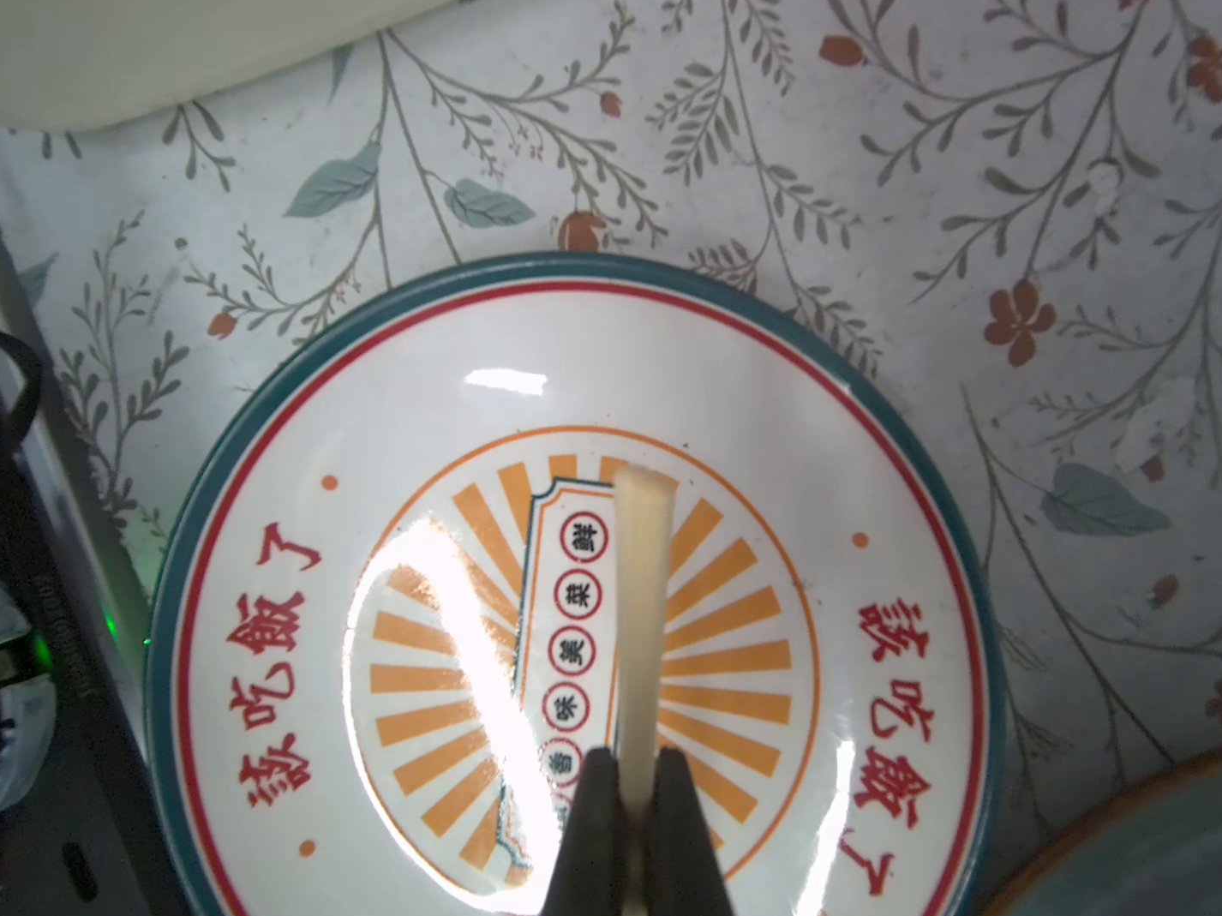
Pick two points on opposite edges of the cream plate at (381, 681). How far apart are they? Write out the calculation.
Real size ≈ 19.8 cm
Opposite edges: (155, 619), (990, 619)
Size in the image = 990 − 155 = 835 px
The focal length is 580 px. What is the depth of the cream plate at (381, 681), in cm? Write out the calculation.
Depth = focal length × real size / size in the image = 580 × 19.8 / 835 = 13.8 cm
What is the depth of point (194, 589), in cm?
14.1
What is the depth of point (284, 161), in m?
0.155
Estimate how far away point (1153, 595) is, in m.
0.151
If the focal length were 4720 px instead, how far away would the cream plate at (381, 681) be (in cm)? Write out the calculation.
Depth = focal length × real size / size in the image = 4720 × 19.8 / 835 = 111.9 cm
